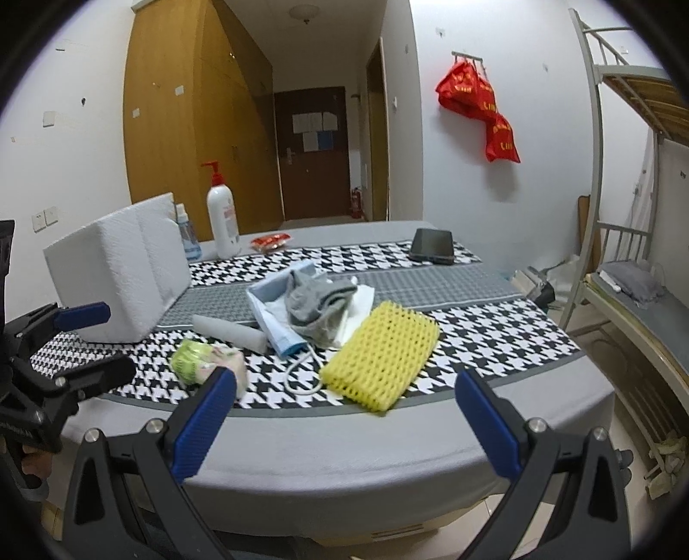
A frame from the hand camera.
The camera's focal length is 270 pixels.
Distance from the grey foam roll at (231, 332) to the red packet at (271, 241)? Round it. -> 11 in.
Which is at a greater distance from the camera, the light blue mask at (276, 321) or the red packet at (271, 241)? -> The red packet.
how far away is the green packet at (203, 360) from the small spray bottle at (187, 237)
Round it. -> 16 in.
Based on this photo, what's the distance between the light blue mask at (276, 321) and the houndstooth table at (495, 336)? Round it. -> 9 in.
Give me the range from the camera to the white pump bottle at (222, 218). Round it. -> 18 in.
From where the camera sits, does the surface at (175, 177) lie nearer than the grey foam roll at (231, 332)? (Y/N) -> N.
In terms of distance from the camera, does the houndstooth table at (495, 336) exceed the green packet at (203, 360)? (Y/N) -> Y.
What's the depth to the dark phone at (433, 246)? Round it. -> 18 in.
